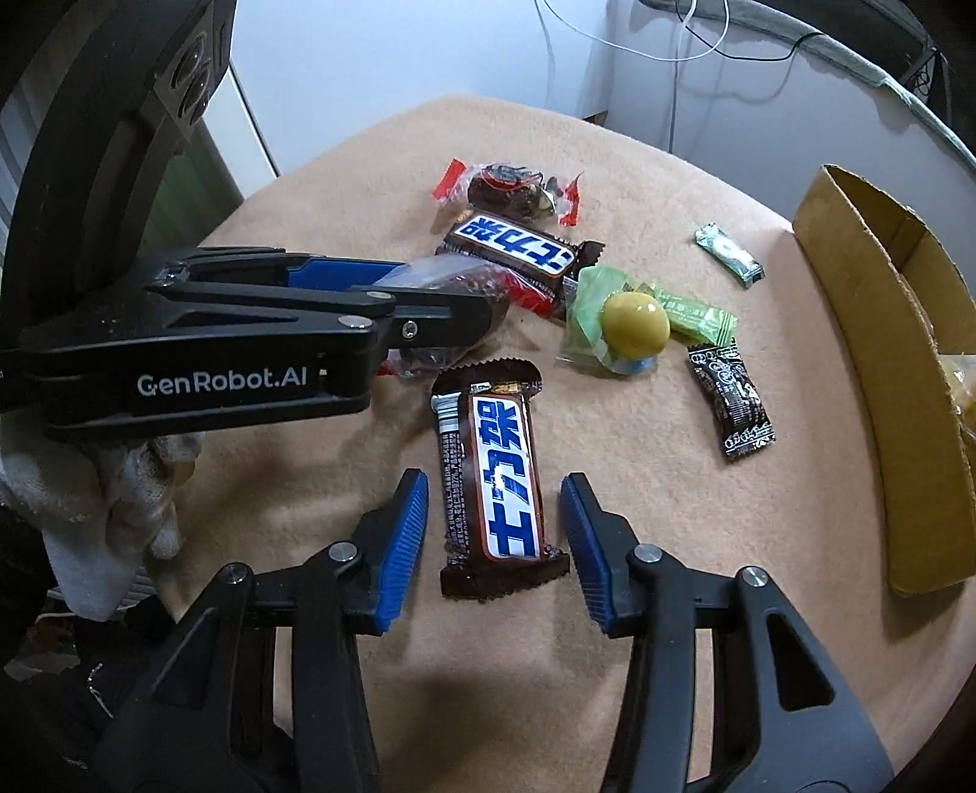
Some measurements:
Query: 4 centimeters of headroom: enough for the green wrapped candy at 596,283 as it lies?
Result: Yes.
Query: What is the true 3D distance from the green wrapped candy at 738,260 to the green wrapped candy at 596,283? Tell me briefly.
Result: Approximately 10.9 centimeters.
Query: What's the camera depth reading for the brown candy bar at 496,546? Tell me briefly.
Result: Looks like 10.2 centimeters.
